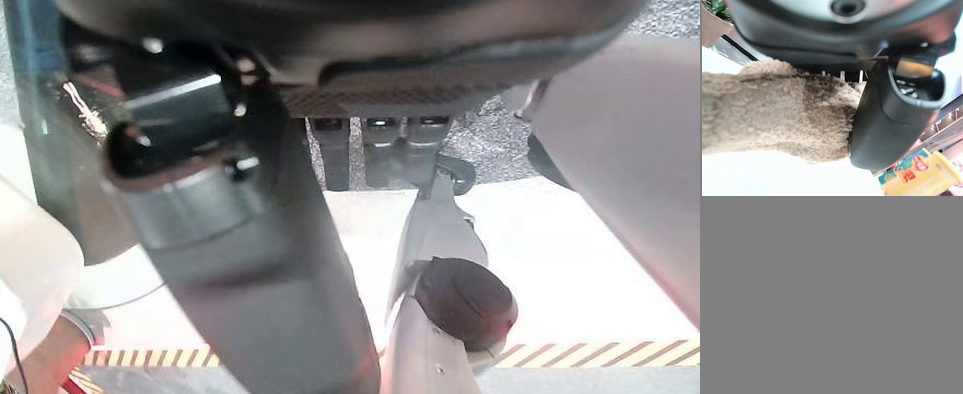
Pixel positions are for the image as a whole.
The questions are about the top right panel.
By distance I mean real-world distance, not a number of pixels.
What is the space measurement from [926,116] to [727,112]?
0.10 m

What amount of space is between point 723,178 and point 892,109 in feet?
0.53

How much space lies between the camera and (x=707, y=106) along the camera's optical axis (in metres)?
0.06

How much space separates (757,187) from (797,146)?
0.09 m

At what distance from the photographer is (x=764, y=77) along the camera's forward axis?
0.245ft

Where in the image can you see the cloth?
(783, 114)

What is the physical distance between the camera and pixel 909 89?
58 millimetres

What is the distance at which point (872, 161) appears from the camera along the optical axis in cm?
8.3

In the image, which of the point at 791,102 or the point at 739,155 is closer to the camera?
the point at 791,102

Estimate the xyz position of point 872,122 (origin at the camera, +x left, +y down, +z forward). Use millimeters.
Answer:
(-18, 10, 65)

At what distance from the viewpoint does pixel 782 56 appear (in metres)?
0.06

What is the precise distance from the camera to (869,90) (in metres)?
0.07

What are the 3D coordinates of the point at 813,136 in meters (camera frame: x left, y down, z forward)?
(0.017, 0.023, 0.083)

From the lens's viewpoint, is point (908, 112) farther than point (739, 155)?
No

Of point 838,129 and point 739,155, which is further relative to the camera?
point 739,155

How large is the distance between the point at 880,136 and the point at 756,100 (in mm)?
74

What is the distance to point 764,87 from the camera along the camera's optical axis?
0.07 metres

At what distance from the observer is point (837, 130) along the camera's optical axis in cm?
8.3
